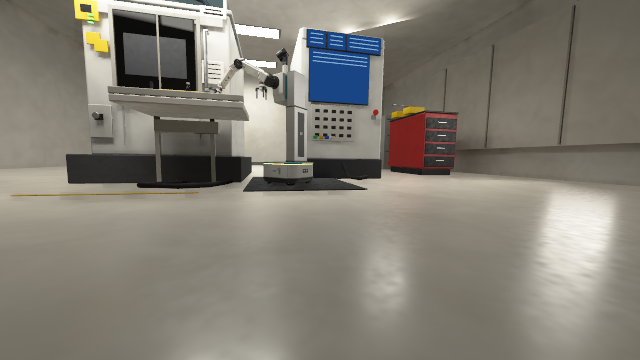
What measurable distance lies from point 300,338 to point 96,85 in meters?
3.676

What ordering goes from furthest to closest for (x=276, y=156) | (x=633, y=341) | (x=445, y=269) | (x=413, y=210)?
(x=276, y=156) > (x=413, y=210) > (x=445, y=269) > (x=633, y=341)

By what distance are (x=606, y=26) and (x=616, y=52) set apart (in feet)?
1.466

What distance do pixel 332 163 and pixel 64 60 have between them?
809.1 cm

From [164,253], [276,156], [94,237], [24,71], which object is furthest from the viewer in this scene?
[276,156]

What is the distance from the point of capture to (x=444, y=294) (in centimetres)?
57.3

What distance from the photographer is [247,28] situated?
576.5 cm

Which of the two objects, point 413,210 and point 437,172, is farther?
point 437,172

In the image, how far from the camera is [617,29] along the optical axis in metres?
3.353

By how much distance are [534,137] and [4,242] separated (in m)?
6.346

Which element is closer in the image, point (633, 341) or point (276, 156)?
point (633, 341)

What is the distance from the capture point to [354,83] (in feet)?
11.872

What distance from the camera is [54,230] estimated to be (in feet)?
3.301

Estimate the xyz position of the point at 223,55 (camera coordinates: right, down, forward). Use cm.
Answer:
(-121.5, -156.8, 296.4)

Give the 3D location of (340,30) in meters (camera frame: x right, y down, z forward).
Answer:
(0.511, -3.725, 5.864)

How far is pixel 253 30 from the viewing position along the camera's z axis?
19.198 feet

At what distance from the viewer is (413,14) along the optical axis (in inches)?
203.58

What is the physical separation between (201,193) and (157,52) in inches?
76.28

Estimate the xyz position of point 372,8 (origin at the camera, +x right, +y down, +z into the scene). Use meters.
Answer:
(1.113, -3.634, 4.987)

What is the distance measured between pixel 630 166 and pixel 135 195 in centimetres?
615.5

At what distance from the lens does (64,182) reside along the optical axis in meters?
2.715

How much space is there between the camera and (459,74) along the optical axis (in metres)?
6.105
